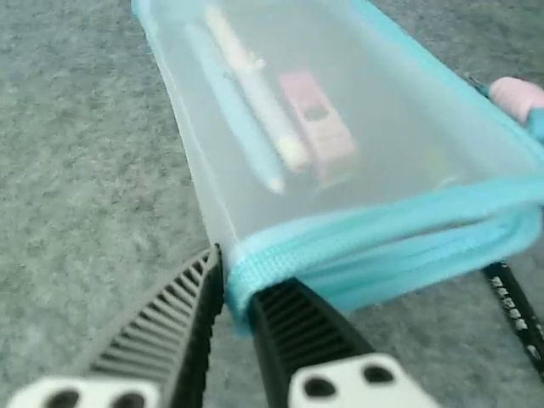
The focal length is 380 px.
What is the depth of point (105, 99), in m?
0.23
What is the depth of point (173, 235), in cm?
19.5
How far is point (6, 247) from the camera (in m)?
0.20
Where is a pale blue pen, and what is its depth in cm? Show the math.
Pixel: (263, 161)
Endpoints: (223, 114), (245, 102)
Apparent size = √((245 - 223)² + (114 - 102)²) = 25 px
True size ≈ 1.3 cm
Depth = focal length × true size / apparent size = 380 × 1.3 / 25 = 19.8 cm
